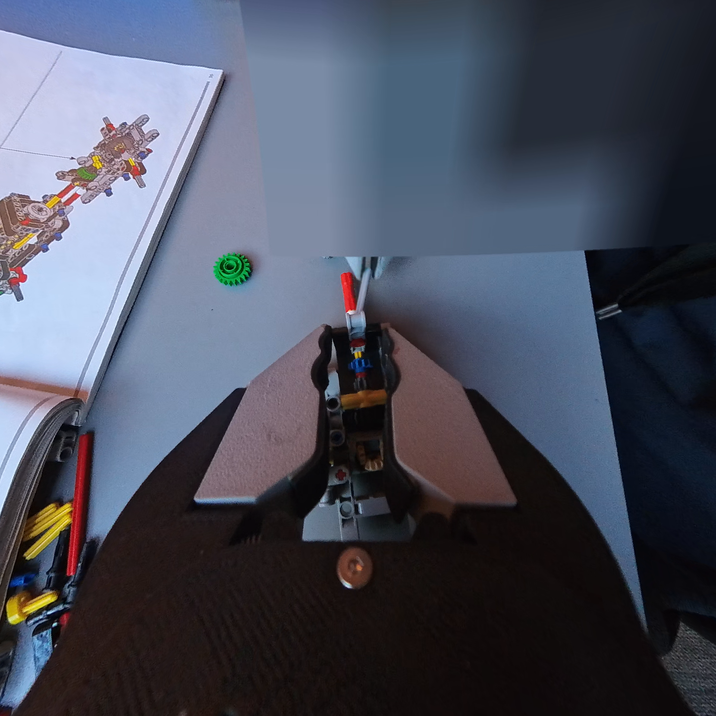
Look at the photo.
lens-to-red rod near 347,292 distance - 17.4 centimetres.
measured depth of the grey connector near 357,320 - 14.0 centimetres.
sensor-to-spot at pixel 618,428 distance - 23.6 centimetres.
the spot at pixel 213,342 camera distance - 17.6 centimetres.
viewer distance to the spot at pixel 135,673 - 4.0 centimetres.
